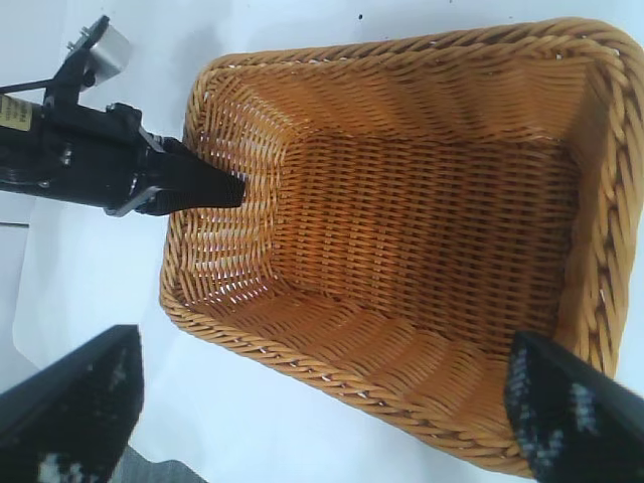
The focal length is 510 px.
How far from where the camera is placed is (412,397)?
0.745 feet

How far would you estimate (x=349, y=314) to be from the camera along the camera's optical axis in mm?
329

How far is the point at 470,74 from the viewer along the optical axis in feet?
0.788

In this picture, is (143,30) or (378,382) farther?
(143,30)

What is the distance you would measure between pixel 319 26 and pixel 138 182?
7.46 inches

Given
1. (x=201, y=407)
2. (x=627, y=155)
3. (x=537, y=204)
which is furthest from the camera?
(x=201, y=407)

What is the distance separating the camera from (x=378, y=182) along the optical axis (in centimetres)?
34.5

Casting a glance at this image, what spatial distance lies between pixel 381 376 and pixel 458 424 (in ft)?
0.157

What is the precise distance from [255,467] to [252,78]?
29.5 centimetres

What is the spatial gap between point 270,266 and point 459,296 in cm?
16.0

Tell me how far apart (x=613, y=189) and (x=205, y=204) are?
0.246 m

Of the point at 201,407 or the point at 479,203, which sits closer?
the point at 479,203

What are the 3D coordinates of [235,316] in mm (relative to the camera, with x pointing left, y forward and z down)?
(59, 335, 56)

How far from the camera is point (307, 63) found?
0.288m

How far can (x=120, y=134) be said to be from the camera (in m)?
0.289

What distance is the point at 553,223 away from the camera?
27.4 cm

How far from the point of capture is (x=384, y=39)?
1.158ft

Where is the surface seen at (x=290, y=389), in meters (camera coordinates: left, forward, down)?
(0.027, 0.388, 0.121)

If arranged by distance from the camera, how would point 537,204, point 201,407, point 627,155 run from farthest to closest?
1. point 201,407
2. point 537,204
3. point 627,155

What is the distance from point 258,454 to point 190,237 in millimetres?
181

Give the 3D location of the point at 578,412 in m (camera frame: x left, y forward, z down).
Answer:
(-0.045, 0.091, 0.032)

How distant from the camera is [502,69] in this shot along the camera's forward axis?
8.99 inches

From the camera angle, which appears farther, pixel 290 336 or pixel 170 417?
pixel 170 417
